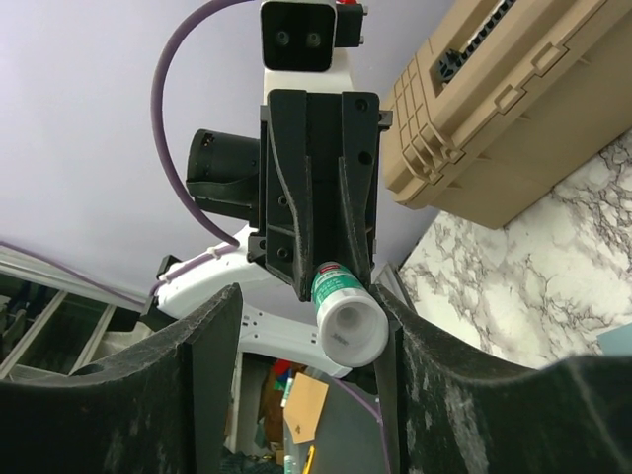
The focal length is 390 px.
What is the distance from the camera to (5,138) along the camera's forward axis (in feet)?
2.247

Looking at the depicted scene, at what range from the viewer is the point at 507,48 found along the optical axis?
1.283 feet

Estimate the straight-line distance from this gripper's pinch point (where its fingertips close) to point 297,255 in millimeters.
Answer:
33

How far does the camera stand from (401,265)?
35.03 inches

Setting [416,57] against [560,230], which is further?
[416,57]

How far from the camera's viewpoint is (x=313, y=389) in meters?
1.014

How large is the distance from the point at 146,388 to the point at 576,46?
456mm

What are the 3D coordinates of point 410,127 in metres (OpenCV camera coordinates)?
(0.122, -0.150, 0.518)

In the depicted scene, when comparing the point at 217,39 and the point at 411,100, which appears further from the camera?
the point at 217,39

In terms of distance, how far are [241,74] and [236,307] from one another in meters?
0.607

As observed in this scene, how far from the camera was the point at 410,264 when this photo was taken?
0.818m

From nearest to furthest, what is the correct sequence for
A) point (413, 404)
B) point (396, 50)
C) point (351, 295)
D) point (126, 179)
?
point (413, 404)
point (351, 295)
point (396, 50)
point (126, 179)

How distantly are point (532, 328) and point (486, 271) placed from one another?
0.424 ft

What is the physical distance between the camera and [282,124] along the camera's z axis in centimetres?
20.7

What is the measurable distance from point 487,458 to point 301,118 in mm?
189

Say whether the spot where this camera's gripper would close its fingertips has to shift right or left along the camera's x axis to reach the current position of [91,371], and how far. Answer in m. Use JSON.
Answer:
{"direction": "left", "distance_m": 0.035}

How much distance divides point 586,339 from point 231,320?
453 mm

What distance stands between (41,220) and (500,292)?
0.858 meters

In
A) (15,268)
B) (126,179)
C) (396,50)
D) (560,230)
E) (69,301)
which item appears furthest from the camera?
(69,301)

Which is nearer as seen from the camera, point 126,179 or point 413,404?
point 413,404

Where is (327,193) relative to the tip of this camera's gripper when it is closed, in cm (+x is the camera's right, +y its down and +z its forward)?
(1.0, -4.4, 5.3)

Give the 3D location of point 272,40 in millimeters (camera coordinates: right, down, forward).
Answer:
(-27, -114, 220)

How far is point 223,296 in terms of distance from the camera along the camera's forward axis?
0.123 m

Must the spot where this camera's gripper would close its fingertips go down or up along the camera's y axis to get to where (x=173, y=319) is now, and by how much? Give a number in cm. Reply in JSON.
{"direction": "down", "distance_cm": 8.1}

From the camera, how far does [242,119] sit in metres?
0.689

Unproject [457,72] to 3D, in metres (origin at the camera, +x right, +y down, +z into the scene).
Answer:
(0.161, -0.195, 0.447)

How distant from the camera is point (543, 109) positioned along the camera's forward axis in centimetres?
43.1
